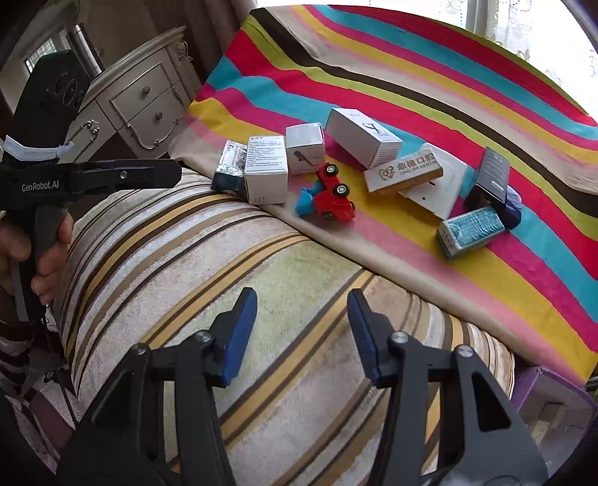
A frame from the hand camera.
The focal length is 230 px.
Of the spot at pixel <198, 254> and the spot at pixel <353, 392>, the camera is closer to the spot at pixel <353, 392>.
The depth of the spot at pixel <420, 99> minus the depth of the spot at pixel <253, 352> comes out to 20.9 cm.
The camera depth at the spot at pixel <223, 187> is 22.1 cm.
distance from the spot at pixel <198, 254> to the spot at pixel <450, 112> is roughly 41.8 cm
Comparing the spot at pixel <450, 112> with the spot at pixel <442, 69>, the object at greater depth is the spot at pixel <442, 69>.
